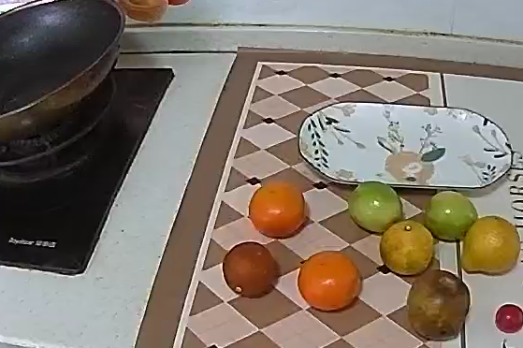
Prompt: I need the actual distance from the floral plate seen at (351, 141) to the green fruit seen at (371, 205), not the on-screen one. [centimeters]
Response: about 15 centimeters

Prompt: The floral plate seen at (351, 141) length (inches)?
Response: about 11 inches

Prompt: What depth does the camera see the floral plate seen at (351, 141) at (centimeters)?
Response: about 74 centimeters

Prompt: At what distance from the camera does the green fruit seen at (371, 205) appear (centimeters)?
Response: about 62 centimeters

